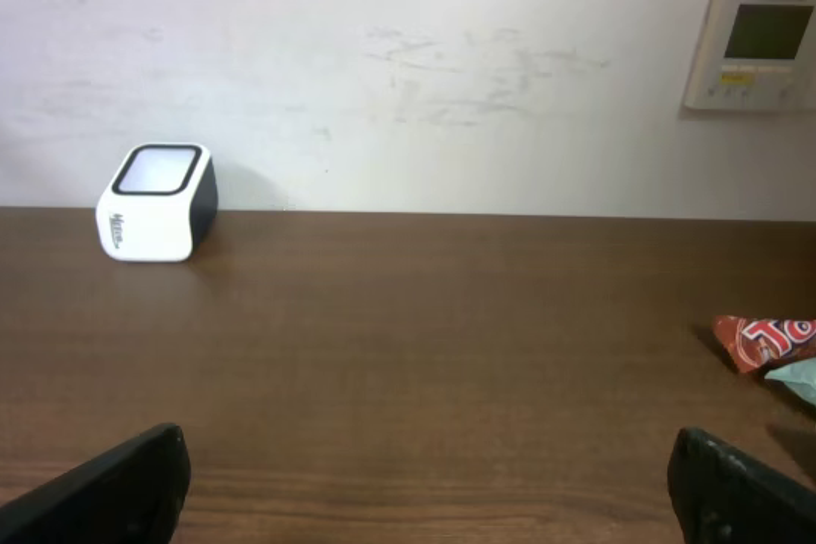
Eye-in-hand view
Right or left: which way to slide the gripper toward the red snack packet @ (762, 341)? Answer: right
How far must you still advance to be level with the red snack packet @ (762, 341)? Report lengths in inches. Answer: 10in
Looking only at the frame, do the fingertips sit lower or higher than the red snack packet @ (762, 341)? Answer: lower
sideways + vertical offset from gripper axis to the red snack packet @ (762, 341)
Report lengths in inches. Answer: right 10in, down 5in
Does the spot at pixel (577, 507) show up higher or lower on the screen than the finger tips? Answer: lower
